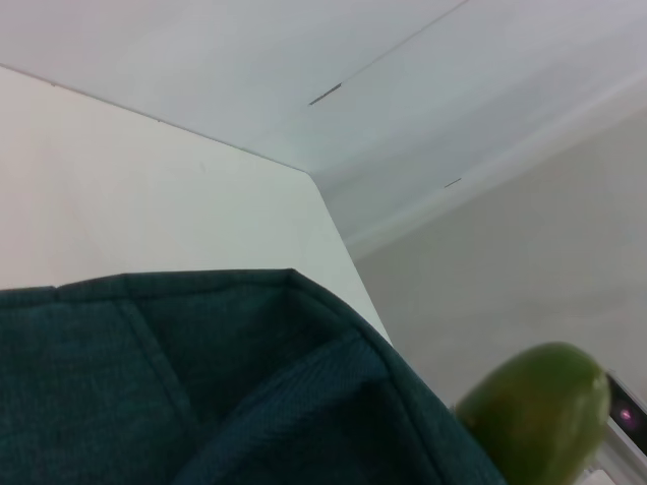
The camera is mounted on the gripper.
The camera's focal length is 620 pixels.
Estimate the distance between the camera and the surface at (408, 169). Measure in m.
about 1.098m
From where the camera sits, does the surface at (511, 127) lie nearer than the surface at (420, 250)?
yep
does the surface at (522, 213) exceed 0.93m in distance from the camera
yep
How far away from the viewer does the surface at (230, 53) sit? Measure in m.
about 0.546m
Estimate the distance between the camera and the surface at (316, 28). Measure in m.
about 0.566m
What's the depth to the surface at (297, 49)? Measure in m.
about 0.584m
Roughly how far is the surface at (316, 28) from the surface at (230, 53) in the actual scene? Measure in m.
about 0.083m
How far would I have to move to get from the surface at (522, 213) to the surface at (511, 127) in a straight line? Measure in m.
about 0.468m
